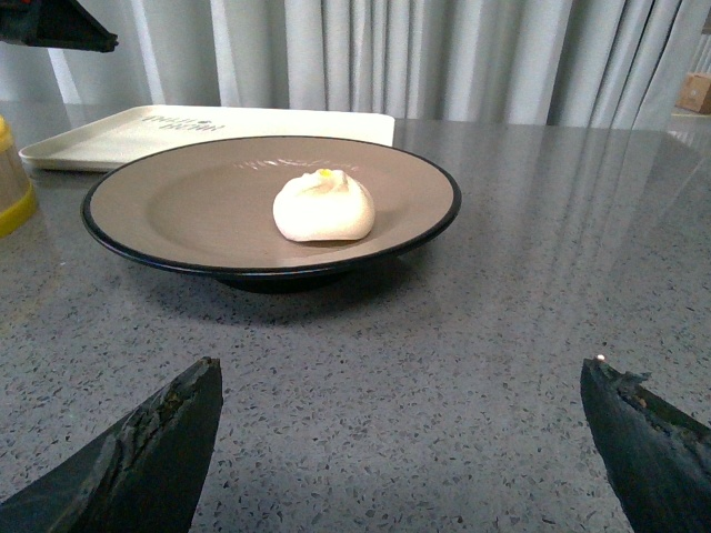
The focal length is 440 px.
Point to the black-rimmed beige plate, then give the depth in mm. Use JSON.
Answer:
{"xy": [168, 200], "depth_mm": 290}

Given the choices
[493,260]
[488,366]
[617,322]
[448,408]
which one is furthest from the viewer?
[493,260]

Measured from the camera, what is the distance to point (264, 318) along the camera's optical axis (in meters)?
0.239

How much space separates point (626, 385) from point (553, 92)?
27.73 inches

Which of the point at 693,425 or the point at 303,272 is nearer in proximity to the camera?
the point at 693,425

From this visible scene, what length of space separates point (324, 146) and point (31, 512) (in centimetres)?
33.4

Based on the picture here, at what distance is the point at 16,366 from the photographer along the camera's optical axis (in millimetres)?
204

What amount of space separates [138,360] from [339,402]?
0.100m

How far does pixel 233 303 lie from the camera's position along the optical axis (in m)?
0.251

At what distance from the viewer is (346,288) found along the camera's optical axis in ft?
0.877

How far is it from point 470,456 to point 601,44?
0.660m

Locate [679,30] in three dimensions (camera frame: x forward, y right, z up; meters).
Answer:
(0.590, 0.434, 0.325)

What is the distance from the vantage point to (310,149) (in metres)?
0.362

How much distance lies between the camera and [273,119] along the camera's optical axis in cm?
65.2

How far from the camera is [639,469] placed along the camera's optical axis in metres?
0.081

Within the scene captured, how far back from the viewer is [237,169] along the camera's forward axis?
1.128 feet

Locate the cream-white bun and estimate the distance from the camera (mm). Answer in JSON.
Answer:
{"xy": [324, 207], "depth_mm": 245}

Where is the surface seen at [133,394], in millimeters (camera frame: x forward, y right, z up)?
(191, -96, -53)

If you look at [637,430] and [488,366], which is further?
[488,366]
